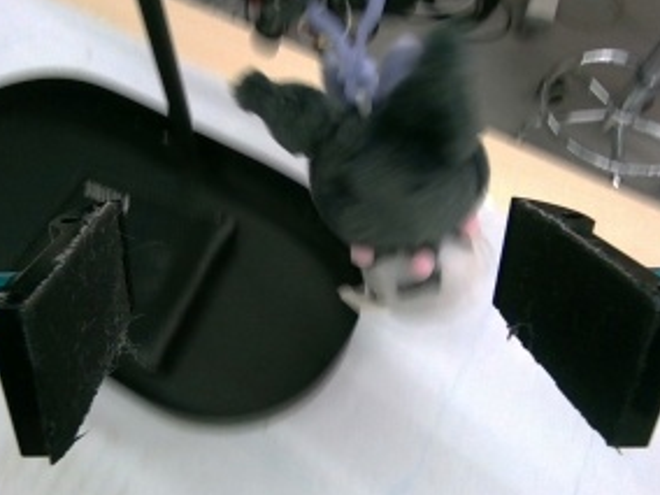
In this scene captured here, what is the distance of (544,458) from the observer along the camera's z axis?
26.9cm

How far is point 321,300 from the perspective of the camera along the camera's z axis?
294mm

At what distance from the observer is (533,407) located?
281 mm

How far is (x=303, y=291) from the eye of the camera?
29.6 cm

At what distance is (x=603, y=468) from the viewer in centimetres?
27.0

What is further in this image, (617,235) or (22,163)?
(617,235)

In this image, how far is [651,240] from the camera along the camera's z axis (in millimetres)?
358

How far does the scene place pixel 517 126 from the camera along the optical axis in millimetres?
1258

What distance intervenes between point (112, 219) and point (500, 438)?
242mm

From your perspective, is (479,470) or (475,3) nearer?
(479,470)

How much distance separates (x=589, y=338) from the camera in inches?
3.54

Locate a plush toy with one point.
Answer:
(398, 163)

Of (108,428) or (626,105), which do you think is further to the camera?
(626,105)

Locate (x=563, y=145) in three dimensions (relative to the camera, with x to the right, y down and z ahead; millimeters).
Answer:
(517, -228, 1197)

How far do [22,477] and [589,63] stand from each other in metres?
1.470

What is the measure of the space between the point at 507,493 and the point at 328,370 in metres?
0.106

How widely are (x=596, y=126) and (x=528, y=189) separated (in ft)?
3.300

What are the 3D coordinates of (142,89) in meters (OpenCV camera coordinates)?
(-0.137, -0.116, 0.358)
